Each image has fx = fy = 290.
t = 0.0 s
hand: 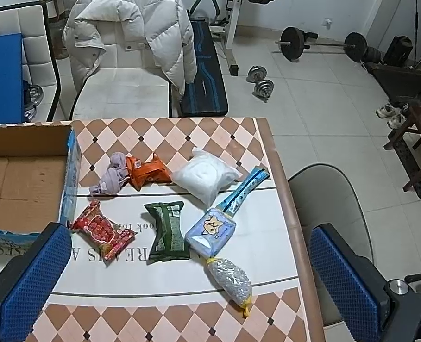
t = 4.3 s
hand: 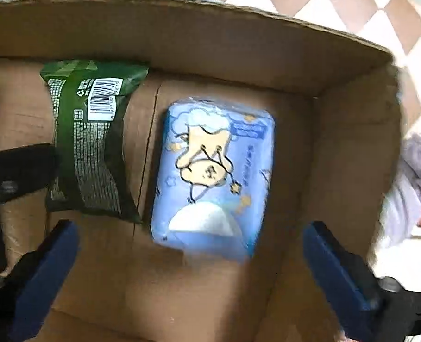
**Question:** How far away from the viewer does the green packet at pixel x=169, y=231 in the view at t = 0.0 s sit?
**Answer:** 0.535m

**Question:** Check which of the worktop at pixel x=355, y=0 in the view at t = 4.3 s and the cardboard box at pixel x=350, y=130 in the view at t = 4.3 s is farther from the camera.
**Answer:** the worktop

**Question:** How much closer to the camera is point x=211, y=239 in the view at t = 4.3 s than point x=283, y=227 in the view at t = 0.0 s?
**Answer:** 0.443m

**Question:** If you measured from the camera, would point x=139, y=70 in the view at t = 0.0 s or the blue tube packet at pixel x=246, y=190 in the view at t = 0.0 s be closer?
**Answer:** the blue tube packet at pixel x=246, y=190 in the view at t = 0.0 s

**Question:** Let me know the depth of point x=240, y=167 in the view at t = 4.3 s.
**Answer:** 0.173m

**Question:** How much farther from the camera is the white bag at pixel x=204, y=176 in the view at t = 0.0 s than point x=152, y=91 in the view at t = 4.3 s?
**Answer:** 0.408m

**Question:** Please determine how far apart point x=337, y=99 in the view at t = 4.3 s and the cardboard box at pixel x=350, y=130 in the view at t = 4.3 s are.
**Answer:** 0.027m

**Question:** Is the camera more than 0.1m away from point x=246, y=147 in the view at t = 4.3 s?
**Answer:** yes

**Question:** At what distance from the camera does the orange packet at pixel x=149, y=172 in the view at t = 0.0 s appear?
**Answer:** 0.606m

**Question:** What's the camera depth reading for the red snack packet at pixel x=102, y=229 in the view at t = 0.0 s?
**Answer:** 0.524m

